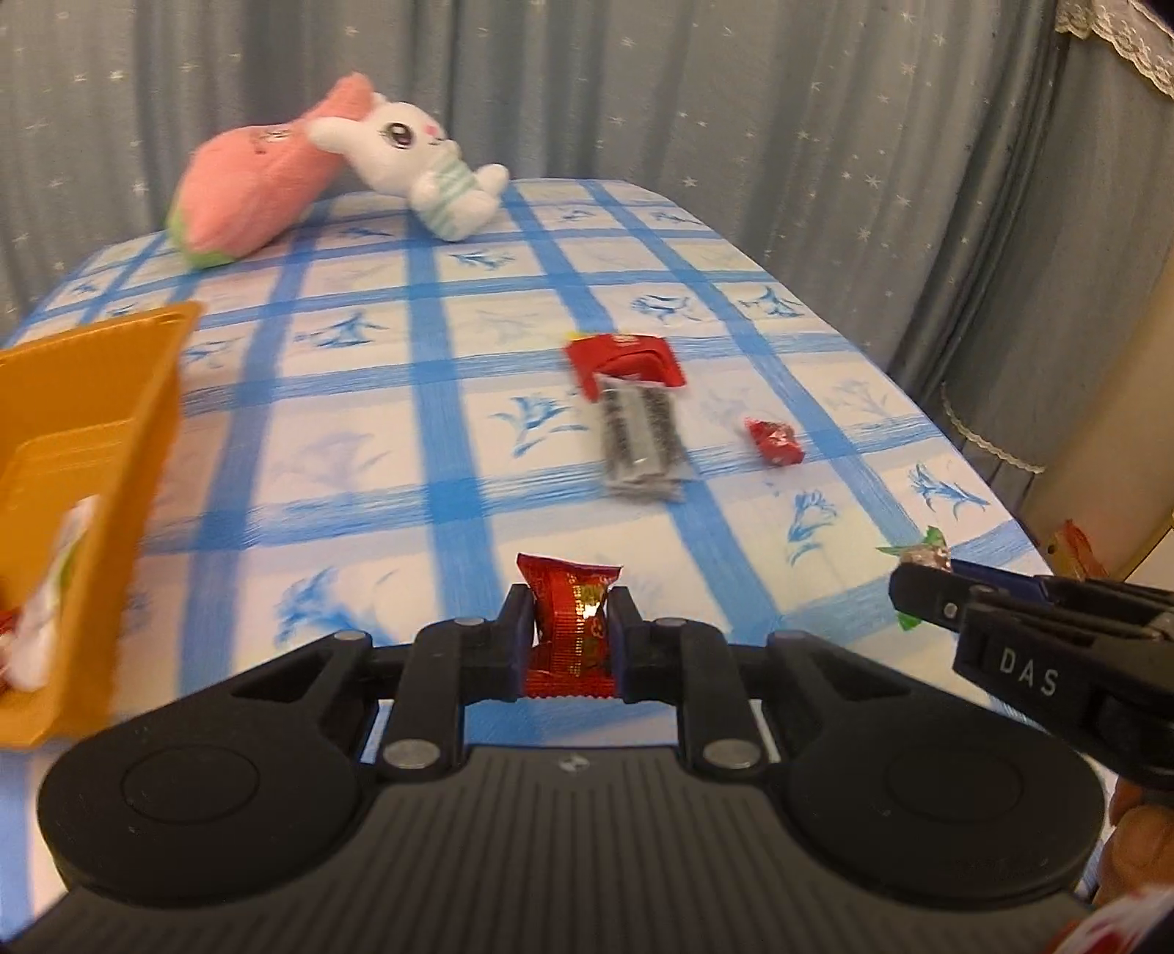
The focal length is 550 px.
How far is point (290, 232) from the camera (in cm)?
50.0
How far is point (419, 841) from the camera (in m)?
0.045
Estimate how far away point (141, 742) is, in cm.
4.9
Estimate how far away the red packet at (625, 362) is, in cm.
34.9
